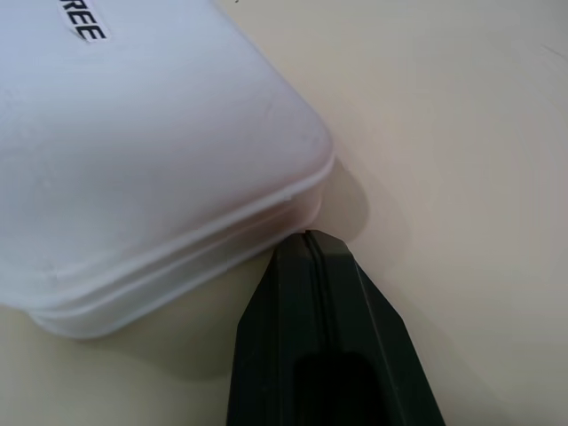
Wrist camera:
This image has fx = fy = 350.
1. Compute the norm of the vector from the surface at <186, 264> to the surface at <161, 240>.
About 0.009 meters.
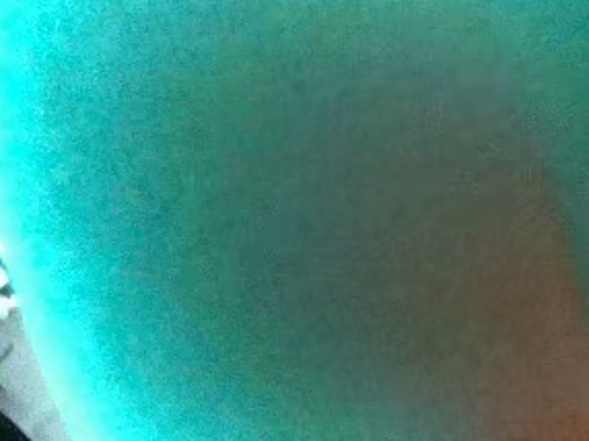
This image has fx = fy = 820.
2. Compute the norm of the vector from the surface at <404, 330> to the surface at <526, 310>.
About 0.009 meters.
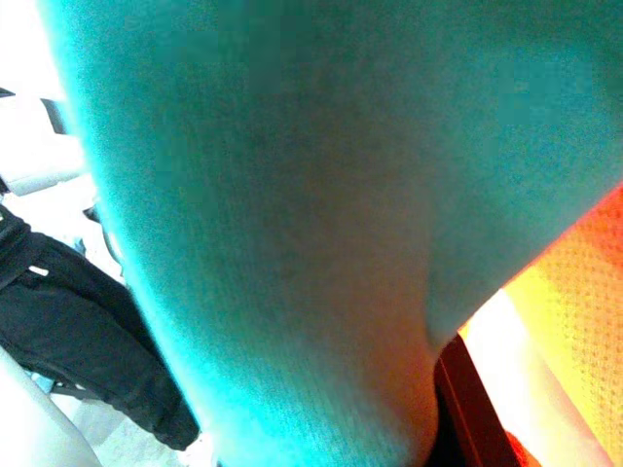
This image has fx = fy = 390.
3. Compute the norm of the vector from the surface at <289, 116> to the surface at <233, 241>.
About 0.018 meters.
